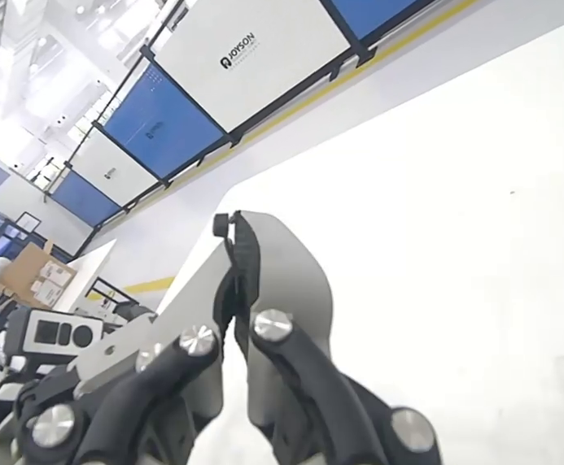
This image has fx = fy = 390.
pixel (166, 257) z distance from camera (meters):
2.45
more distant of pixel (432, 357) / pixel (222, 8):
pixel (222, 8)
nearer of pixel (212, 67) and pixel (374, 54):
pixel (374, 54)
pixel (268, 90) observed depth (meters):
2.74
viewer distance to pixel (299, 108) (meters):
2.56
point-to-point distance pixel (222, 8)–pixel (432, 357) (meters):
2.68
